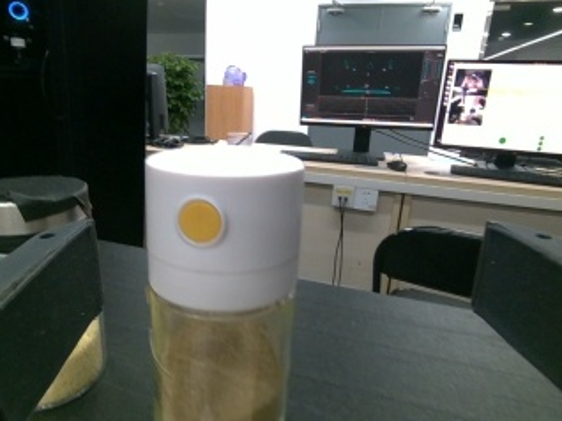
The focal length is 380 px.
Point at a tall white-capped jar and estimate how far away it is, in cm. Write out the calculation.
Position in the image: (223, 289)
Edges: (149, 283), (296, 283)
Size in pixels = 296 - 149 = 147 px
True size ≈ 5.3 cm
Depth = focal length × true size / size in pixels = 380 × 5.3 / 147 = 13.7 cm
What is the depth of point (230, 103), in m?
4.448
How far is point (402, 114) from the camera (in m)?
1.667
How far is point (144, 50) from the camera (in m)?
1.304
